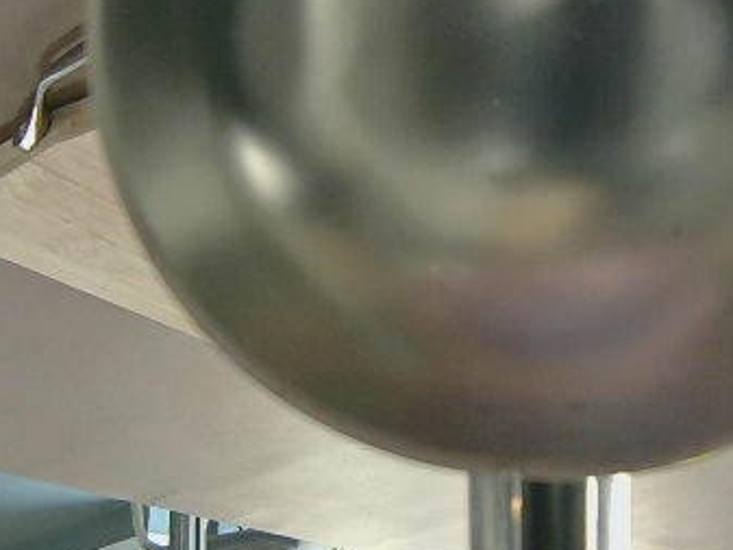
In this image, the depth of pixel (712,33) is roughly 3.5 inches.
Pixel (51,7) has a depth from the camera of 13.2 inches.
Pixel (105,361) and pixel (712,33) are 20.4 inches apart.
